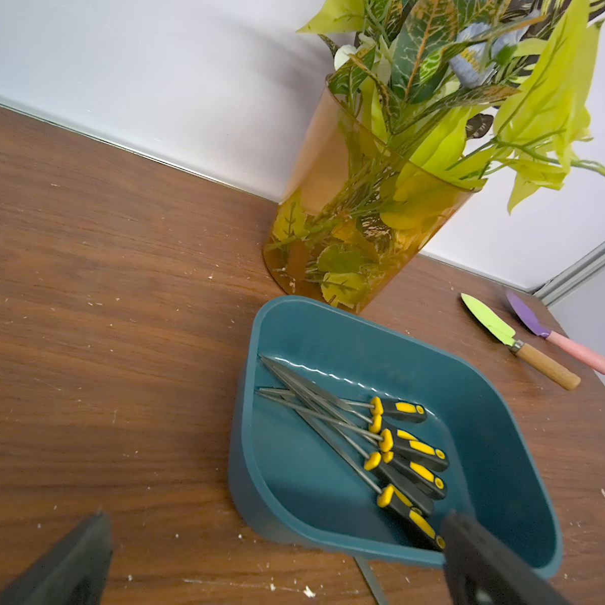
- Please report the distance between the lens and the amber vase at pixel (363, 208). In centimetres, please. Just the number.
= 31
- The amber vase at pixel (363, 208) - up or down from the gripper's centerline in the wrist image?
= up
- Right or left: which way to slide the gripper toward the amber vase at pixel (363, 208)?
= right
